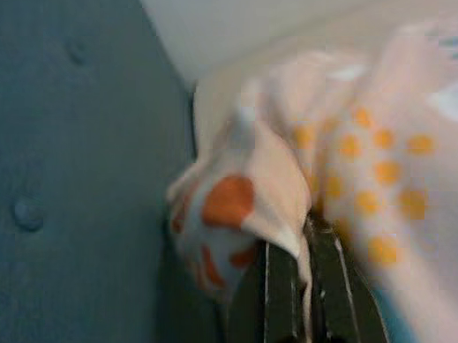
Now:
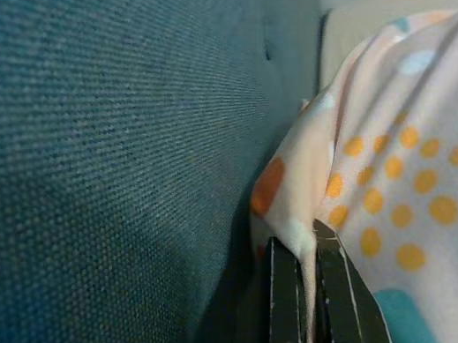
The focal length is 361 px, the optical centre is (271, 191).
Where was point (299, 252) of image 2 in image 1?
moved
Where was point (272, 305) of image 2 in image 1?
on the gripper
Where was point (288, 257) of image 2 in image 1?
on the gripper
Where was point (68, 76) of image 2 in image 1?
out of view
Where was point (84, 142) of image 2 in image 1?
out of view
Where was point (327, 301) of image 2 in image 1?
on the gripper
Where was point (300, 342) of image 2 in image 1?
on the gripper
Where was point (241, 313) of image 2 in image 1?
on the gripper
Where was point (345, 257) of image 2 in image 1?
on the gripper
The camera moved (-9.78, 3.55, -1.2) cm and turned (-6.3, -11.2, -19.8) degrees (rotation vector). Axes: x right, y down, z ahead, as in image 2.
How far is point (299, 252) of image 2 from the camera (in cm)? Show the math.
In image 1: it moved, so can't triangulate
Depth by eye ≈ 8.3 cm
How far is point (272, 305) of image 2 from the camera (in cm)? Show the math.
In image 1: it moves with the camera, so can't triangulate
Depth by eye ≈ 7.1 cm
